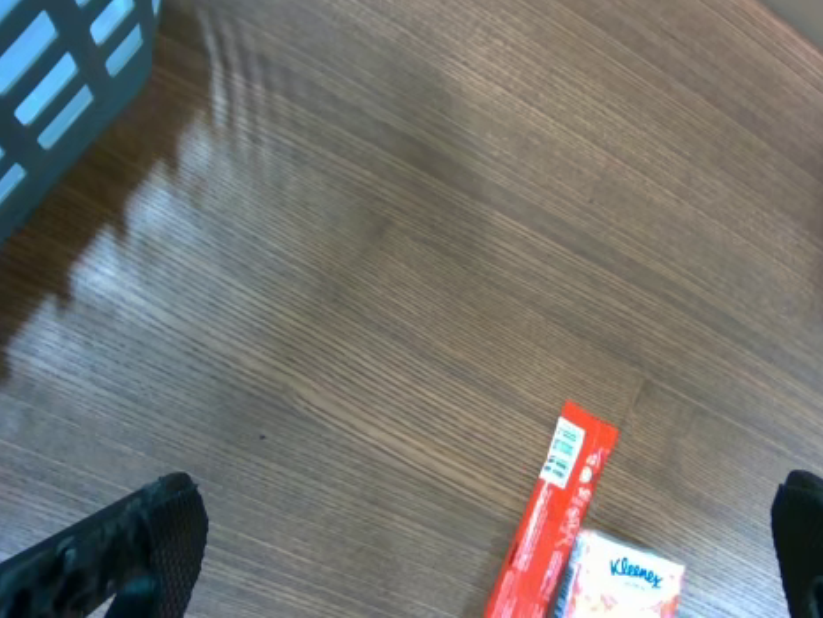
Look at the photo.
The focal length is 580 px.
- What lateral offset do the fingertips have to make up to be aligned with the red stick packet? Answer in millimetres. Positive means right.
= 48
- how far in front of the tool tip is the red stick packet, along the approach
Answer in millimetres.
= 168
